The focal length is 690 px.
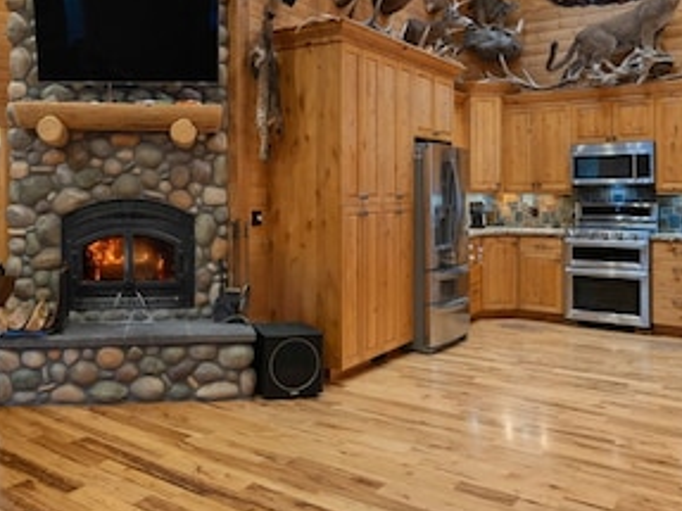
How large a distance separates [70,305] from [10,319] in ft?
1.34

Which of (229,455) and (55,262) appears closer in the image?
(229,455)

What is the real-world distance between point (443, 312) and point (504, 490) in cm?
267

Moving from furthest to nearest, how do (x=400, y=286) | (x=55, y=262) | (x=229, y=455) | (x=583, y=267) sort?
(x=583, y=267) → (x=400, y=286) → (x=55, y=262) → (x=229, y=455)

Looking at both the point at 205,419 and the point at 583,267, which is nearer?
the point at 205,419

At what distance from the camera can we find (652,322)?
6.75 m

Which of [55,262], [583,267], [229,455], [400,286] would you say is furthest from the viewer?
[583,267]

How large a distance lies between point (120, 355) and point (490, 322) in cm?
417

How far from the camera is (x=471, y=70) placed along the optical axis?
781cm

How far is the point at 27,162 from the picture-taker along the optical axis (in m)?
4.30

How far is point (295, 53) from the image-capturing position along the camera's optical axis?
15.6ft

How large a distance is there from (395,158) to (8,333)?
300cm

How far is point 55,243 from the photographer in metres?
4.40

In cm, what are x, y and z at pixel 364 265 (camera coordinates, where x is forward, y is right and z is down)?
(499, 14, 4)

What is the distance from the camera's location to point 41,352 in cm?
409

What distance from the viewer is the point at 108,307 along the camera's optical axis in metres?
4.55

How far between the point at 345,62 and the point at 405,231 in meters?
1.48

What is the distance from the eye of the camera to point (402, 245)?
5.48 m

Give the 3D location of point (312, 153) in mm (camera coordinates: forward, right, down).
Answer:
(4746, -217, -726)

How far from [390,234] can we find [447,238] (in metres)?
0.74

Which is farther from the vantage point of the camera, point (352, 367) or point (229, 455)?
point (352, 367)

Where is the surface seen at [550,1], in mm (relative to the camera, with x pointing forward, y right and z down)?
(7666, 2253, -2825)

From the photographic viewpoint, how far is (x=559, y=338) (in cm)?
652
